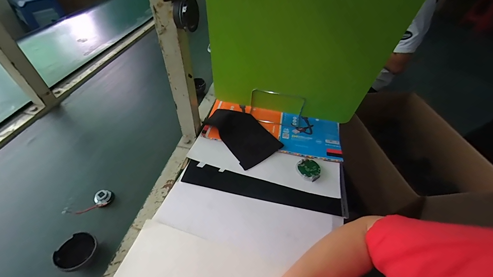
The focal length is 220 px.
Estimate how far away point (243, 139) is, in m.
0.581
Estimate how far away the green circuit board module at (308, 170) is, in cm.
52.3
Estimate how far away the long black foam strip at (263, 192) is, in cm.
48.7
